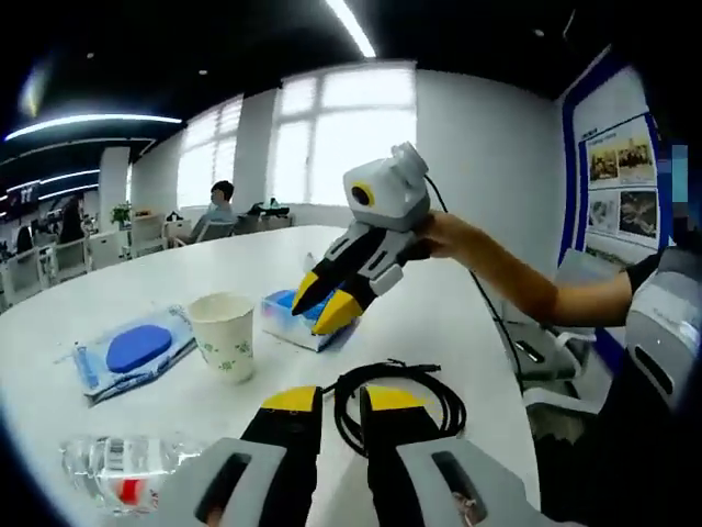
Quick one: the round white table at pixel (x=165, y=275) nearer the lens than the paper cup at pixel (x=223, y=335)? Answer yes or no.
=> No.
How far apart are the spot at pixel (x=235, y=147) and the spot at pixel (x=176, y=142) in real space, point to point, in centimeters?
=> 222.7 cm.
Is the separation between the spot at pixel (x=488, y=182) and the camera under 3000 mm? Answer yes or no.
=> Yes.
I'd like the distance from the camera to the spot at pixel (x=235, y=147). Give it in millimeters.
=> 2707 mm.
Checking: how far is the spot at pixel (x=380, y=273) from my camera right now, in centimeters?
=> 21.0 cm.
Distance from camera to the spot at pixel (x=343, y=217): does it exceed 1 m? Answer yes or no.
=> Yes.
